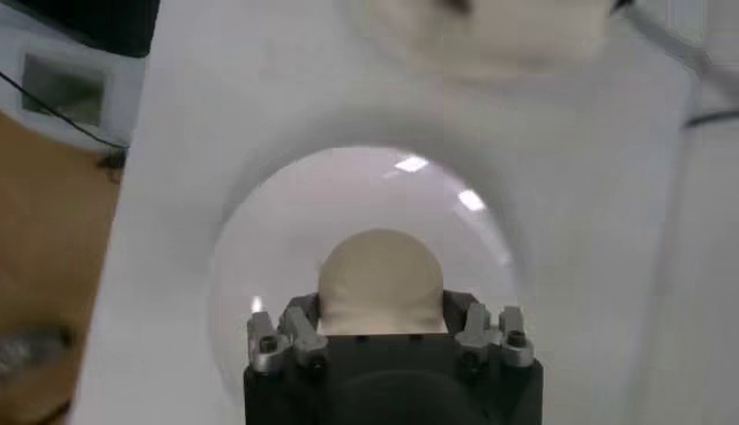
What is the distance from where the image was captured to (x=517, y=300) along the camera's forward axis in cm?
30.3

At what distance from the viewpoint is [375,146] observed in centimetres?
31.2

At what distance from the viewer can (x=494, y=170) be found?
30.0 centimetres

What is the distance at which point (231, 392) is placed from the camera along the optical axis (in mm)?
308

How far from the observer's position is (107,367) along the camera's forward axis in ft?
0.998

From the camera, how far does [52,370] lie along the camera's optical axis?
1.021 m

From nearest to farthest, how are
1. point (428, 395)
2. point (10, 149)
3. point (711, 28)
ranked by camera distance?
point (428, 395) → point (711, 28) → point (10, 149)

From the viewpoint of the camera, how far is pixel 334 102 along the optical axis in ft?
1.025

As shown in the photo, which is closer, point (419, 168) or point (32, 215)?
point (419, 168)

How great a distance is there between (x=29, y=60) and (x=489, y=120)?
1.020 m

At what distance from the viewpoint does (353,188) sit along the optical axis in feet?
1.014

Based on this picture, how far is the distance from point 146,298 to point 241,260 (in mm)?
84

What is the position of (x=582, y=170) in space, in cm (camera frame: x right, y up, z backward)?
(16.9, 3.9, -30.3)

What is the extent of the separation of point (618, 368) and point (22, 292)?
1345mm

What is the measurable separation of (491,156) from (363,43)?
0.458 ft

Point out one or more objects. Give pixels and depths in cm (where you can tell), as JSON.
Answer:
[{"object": "held baozi", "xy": [379, 281]}, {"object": "plate", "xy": [266, 244], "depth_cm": 30.6}]

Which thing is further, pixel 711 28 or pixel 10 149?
pixel 10 149

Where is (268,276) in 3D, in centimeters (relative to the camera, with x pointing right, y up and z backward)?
(-8.4, -4.6, -30.6)
